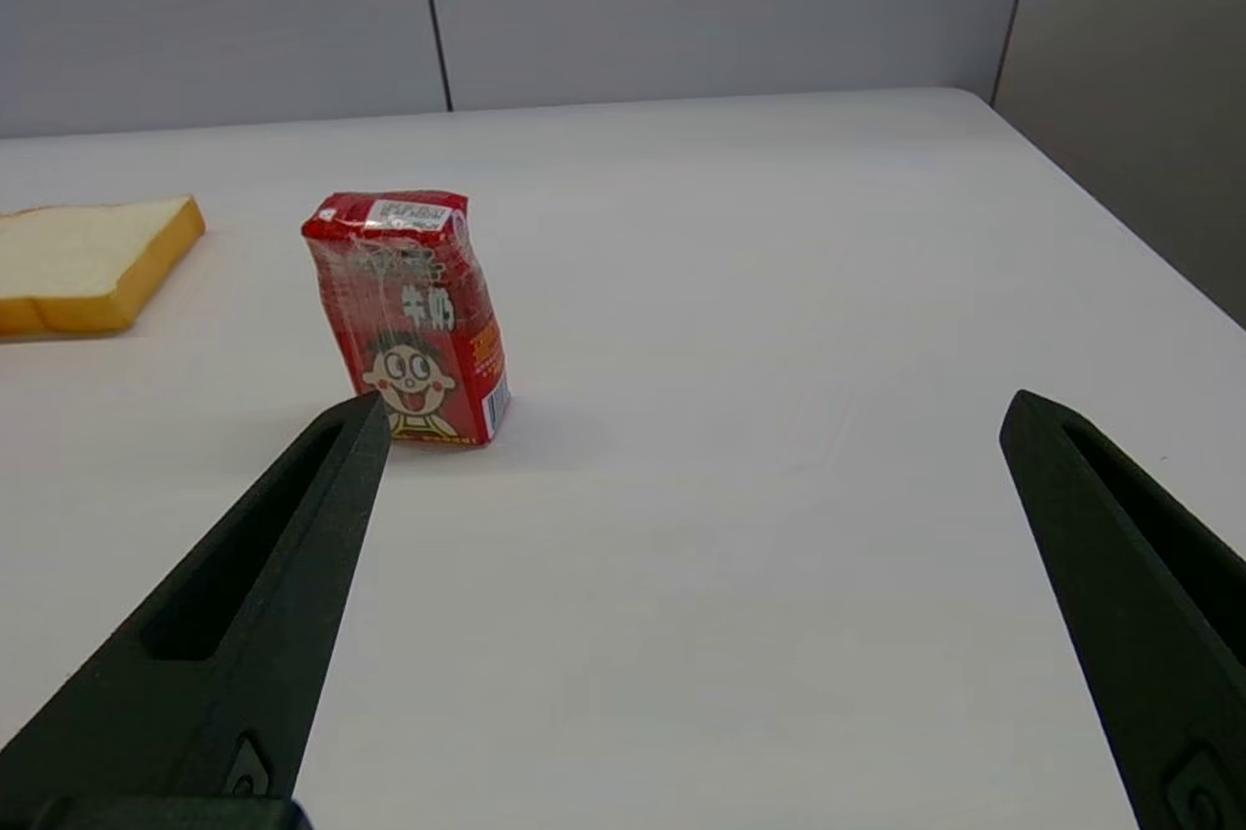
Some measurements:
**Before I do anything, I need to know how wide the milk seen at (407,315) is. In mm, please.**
about 52 mm

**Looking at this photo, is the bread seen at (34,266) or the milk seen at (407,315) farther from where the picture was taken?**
the bread

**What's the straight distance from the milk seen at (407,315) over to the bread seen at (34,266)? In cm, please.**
about 25.3 cm

